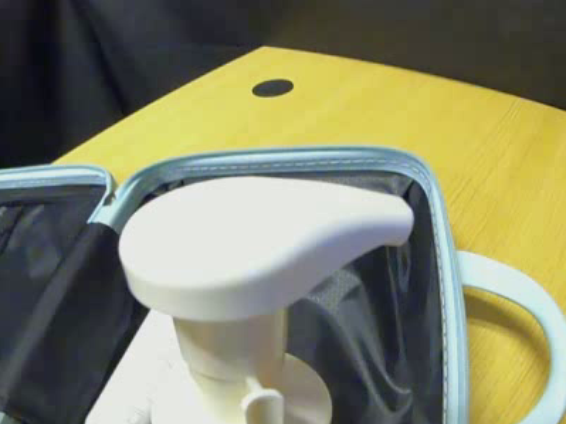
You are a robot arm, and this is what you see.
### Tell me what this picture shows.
It shows a white pump dispenser in an open, light blue-trimmed case on a wooden table.

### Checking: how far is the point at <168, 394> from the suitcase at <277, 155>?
22.8 cm

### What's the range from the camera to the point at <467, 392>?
17.6 cm

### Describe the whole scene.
A white pump dispenser stands up close to the camera, in front of an open case with light blue trim and a dark lining. The case sits on a yellowish wooden table with a round black spot near its far corner. Behind the table is dark, with folds of black fabric on the left.

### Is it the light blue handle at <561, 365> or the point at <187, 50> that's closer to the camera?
the light blue handle at <561, 365>

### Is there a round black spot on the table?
Yes, there is.

